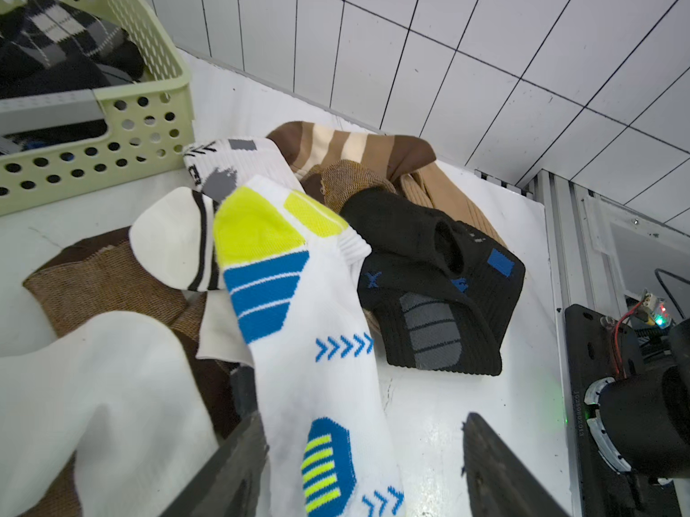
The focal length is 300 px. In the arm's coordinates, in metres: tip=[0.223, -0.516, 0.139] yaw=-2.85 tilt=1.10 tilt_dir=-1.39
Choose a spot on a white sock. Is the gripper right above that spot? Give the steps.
White sock: at (222, 162)
Going straight down, the gripper lands at: (322, 448)
Gap right in the picture ≈ -0.088 m
Gap up in the picture ≈ 0.176 m
Picture right, in the arm's axes = (cos(yaw), sin(yaw)) = (cos(-2.85), sin(-2.85)) = (-0.958, -0.287)
Picture up, in the arm's axes = (-sin(yaw), cos(yaw)) = (0.287, -0.958)
Move = gap right · picture right + gap up · picture up = -0.088 · (-0.958, -0.287) + 0.176 · (0.287, -0.958) = (0.135, -0.143) m
Target = tip + move = (0.223, -0.516) + (0.135, -0.143) = (0.358, -0.659) m
Distance to move = √(0.135² + (-0.143)²) = 0.197 m
Lined up (within 0.02 m)? 0.197 ≥ 0.02, so no
